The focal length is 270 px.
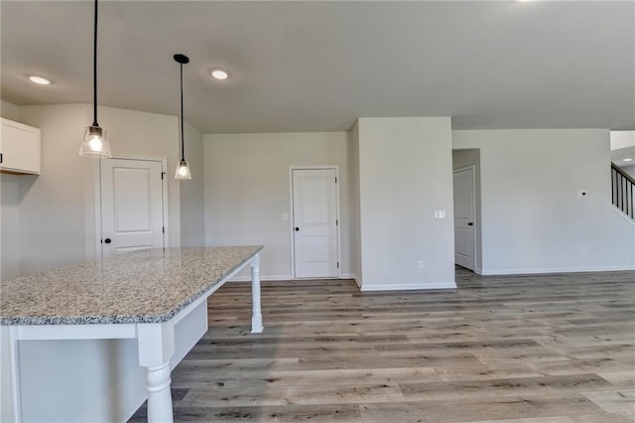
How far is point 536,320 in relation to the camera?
2.90 metres

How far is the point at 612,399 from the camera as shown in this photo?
1732 mm

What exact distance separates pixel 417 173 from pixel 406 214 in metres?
0.63

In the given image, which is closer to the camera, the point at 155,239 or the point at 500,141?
the point at 155,239

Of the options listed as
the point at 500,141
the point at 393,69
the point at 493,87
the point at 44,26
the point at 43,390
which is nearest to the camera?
the point at 43,390

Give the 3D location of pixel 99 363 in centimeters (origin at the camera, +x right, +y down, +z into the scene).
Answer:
(-115, 80, 144)

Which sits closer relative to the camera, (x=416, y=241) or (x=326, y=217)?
(x=416, y=241)

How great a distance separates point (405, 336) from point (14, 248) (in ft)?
14.6

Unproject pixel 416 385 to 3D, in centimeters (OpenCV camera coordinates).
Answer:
(68, 121, 189)

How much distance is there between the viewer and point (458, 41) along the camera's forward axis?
2.19 meters

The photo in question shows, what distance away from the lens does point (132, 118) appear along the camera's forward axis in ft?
11.7

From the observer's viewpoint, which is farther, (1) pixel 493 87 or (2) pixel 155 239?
(2) pixel 155 239

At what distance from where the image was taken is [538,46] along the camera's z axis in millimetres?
2291

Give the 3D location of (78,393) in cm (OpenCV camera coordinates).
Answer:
(-116, 89, 133)

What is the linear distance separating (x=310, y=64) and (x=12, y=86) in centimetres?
306

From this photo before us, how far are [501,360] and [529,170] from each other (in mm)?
3916

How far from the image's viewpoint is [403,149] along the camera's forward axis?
4.01m

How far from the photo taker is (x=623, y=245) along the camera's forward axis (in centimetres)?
481

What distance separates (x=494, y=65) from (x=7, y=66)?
14.4 feet

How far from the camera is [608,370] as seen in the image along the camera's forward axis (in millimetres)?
2020

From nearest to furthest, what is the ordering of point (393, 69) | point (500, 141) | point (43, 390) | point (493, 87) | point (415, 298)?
point (43, 390) < point (393, 69) < point (493, 87) < point (415, 298) < point (500, 141)

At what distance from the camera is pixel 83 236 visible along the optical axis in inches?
130

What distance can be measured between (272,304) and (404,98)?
3062 mm
